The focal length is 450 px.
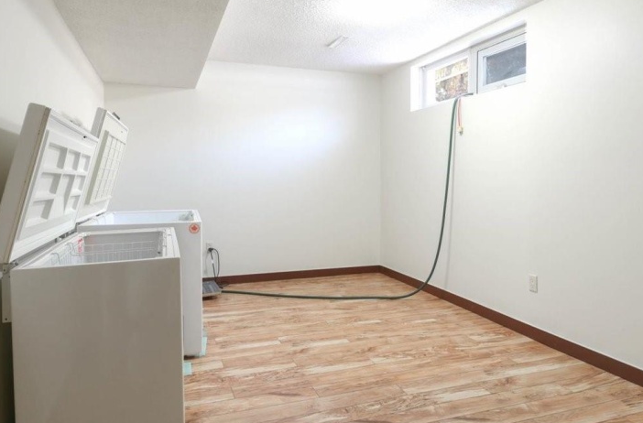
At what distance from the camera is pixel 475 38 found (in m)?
3.53

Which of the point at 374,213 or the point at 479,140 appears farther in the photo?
the point at 374,213

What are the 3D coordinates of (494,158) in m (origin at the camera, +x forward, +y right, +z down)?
(3.39, 1.34, -0.41)

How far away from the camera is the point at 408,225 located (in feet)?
15.4

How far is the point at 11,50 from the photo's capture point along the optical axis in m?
1.65

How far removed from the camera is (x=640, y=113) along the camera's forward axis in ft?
7.53

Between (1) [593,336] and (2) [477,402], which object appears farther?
(1) [593,336]

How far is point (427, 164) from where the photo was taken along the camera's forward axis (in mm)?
4255

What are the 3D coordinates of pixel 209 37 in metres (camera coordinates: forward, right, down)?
(2.88, -0.72, -1.12)

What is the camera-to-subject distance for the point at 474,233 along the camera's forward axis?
12.0 feet

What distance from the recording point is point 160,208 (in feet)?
14.9

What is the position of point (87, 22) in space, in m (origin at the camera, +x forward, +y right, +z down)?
(2.58, -1.33, -1.08)

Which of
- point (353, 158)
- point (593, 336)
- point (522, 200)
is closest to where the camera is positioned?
point (593, 336)

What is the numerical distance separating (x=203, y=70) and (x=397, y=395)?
12.0 feet

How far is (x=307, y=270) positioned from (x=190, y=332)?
7.60 feet

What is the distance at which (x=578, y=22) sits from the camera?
266cm

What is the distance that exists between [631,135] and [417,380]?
1778mm

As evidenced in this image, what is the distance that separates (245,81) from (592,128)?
333 cm

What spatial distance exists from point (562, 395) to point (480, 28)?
2.69 m

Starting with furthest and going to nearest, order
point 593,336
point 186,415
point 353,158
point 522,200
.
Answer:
1. point 353,158
2. point 522,200
3. point 593,336
4. point 186,415

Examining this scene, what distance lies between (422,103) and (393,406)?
319cm

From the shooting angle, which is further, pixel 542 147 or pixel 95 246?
pixel 542 147

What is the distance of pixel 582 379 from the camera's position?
242 centimetres
